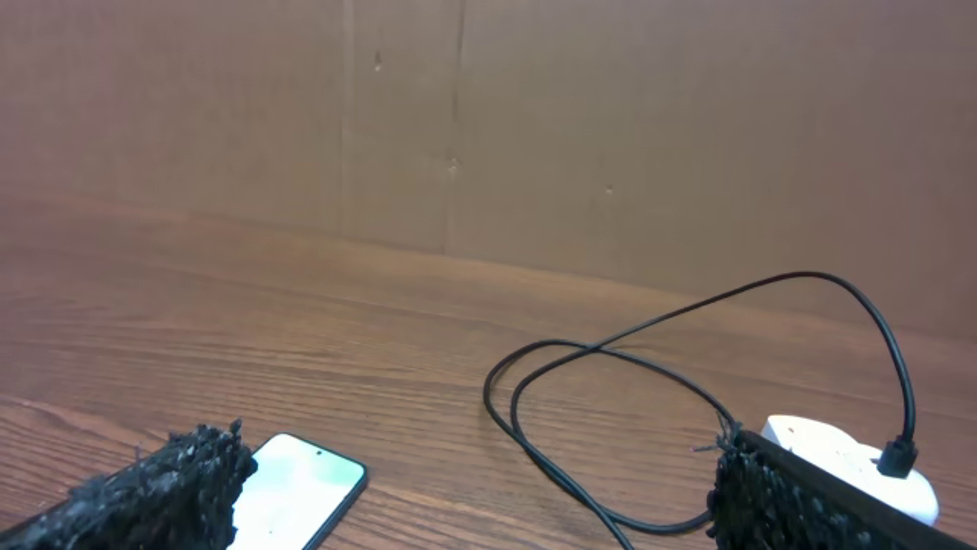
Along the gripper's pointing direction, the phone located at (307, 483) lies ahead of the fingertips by 145 millimetres.
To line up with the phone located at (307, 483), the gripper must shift left.
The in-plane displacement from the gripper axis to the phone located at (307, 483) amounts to 107 millimetres to the left and 168 millimetres down.
